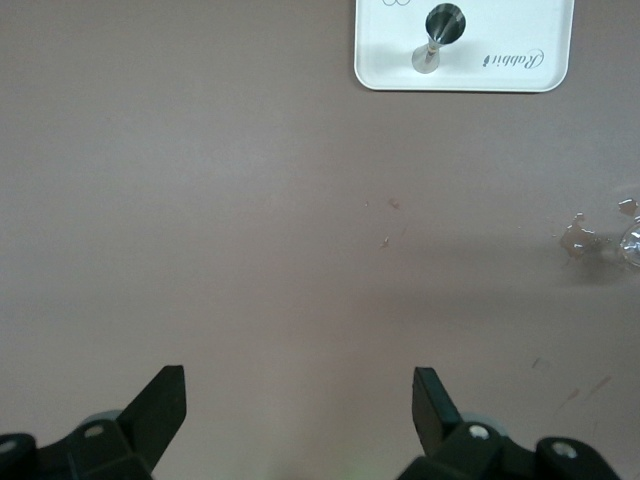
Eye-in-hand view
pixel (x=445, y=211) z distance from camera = 0.597 m
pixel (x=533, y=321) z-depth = 0.615 m
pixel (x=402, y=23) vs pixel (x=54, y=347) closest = Pixel (x=402, y=23)
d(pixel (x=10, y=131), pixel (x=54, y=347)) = 0.357 m
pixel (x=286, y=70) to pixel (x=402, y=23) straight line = 0.182 m
